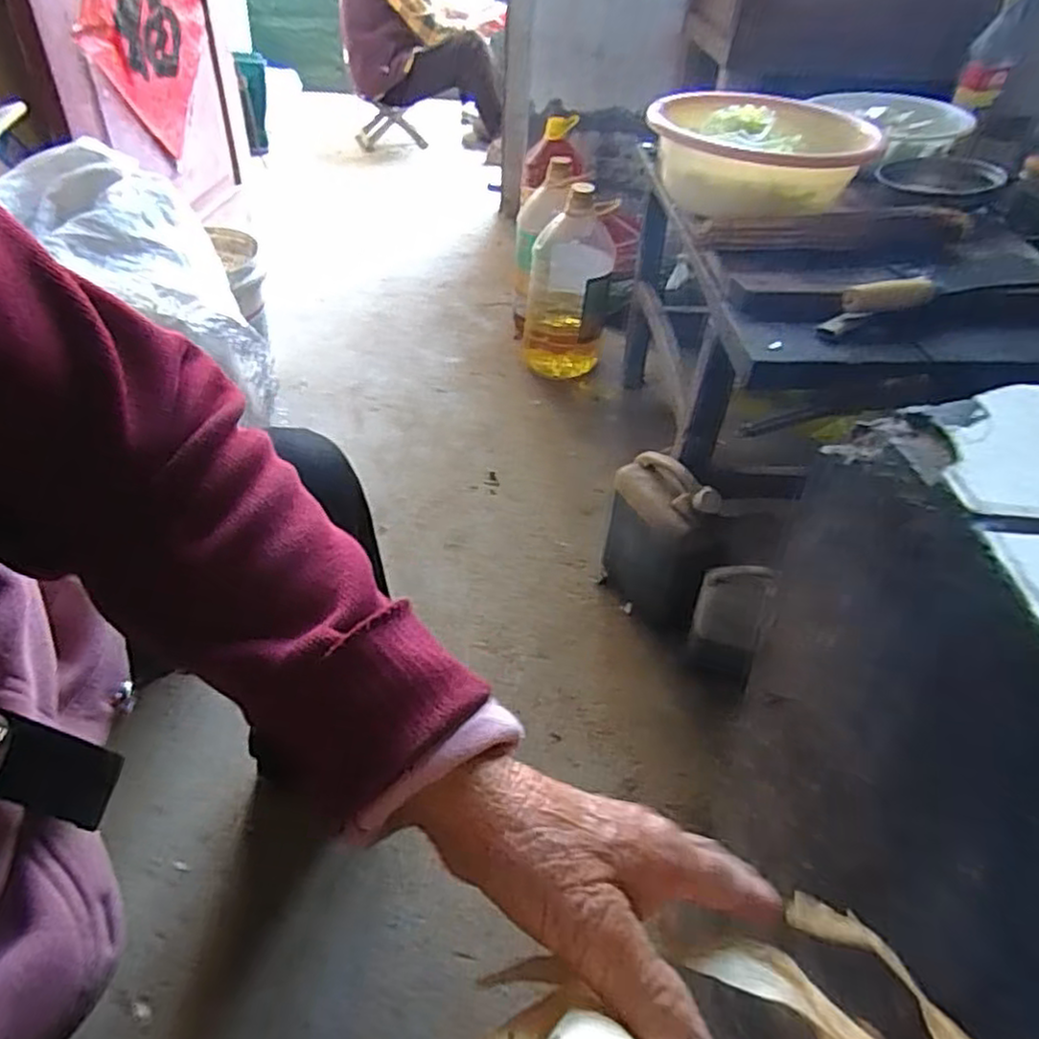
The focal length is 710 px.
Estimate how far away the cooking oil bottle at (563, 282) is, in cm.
142.8
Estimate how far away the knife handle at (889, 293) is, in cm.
75.2
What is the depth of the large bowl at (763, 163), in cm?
95.1
